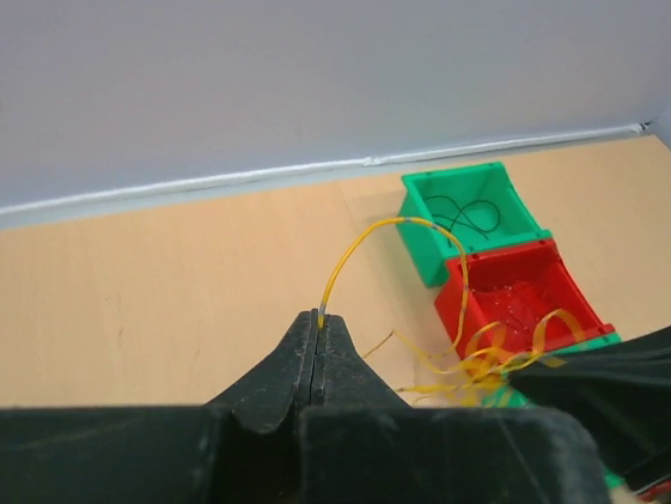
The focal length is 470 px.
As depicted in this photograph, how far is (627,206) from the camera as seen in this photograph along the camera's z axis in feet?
2.256

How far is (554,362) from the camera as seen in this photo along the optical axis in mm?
246

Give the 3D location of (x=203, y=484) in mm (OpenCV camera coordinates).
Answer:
(-10, 18, 35)

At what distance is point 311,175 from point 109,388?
35.6cm

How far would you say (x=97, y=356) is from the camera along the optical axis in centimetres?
44.5

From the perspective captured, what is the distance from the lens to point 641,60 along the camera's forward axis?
692mm

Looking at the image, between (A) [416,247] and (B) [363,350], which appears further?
(A) [416,247]

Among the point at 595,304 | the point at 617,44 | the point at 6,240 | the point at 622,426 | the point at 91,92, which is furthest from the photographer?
the point at 617,44

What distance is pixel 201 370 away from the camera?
17.79 inches

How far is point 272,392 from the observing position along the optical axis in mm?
84

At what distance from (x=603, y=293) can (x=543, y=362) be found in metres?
0.406

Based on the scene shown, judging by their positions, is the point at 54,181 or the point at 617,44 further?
the point at 617,44

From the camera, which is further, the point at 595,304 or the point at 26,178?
the point at 595,304

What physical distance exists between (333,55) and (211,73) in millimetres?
132

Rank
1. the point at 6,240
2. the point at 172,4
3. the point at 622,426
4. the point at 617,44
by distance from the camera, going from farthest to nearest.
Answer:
the point at 617,44, the point at 6,240, the point at 172,4, the point at 622,426

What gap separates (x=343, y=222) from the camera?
58.9cm

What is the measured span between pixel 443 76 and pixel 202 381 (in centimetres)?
45.8

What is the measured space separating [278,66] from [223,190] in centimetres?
17.2

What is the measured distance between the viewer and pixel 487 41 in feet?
1.867

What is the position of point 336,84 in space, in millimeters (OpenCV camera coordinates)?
(1, -194, 550)

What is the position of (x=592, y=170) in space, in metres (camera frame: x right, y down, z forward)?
(0.400, -0.126, 0.724)

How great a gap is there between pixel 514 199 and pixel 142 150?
0.455m

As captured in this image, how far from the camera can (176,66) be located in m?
0.470
